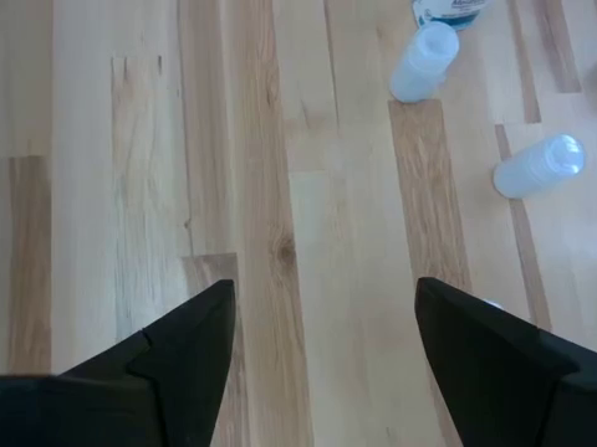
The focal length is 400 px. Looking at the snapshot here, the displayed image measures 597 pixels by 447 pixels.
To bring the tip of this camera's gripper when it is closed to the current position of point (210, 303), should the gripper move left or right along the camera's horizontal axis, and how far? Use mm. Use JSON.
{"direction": "left", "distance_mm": 27}

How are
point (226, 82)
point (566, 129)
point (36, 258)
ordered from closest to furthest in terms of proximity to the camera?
point (36, 258)
point (226, 82)
point (566, 129)

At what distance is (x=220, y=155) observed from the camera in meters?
0.310

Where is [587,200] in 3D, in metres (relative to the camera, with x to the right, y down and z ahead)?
(0.242, -0.019, 0.340)

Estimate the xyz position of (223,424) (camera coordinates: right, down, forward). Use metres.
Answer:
(-0.052, 0.139, 0.275)

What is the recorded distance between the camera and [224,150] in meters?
0.311

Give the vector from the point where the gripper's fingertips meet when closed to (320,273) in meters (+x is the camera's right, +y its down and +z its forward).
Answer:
(0.009, 0.017, 0.193)

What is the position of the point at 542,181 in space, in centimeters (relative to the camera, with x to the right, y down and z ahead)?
(17.4, -3.0, 28.9)

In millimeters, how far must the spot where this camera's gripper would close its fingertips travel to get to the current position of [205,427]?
44

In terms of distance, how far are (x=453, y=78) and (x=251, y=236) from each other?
0.717 feet

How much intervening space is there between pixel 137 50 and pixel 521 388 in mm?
344

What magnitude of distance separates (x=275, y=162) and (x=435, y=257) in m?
0.145

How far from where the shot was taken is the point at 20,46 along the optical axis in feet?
1.010

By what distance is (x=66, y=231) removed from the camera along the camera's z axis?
0.939 ft

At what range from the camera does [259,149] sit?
0.315m

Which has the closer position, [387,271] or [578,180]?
[387,271]

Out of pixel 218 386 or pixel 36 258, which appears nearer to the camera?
pixel 218 386

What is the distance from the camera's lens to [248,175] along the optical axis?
0.310 meters

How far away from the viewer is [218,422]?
27.5 cm

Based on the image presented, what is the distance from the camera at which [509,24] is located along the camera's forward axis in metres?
0.364

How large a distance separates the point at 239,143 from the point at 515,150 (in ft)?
0.753

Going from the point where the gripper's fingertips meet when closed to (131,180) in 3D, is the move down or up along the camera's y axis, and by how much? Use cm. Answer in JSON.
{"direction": "up", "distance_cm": 5.2}

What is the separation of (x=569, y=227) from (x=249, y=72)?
0.954ft

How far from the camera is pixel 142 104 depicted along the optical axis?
12.22 inches

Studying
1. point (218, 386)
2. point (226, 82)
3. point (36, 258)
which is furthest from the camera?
point (226, 82)

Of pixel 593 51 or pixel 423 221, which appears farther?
pixel 593 51

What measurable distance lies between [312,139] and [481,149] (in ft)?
0.465
